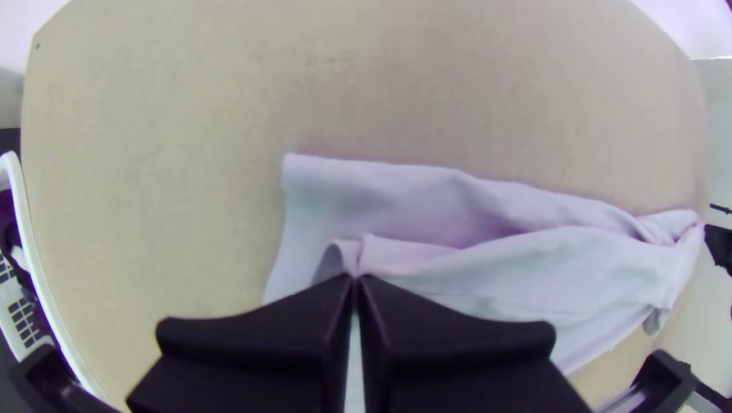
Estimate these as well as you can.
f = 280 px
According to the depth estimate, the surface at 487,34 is 150 millimetres from the camera.
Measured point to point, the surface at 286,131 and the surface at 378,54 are 68 millimetres apart.
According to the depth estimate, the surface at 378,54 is 145 millimetres from the camera.
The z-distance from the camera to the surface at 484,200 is 154 millimetres.
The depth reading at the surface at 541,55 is 157 millimetres.
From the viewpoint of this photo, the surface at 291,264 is 155 millimetres away.
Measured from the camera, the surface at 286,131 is 146 millimetres away.
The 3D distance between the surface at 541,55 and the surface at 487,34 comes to 49 millimetres.
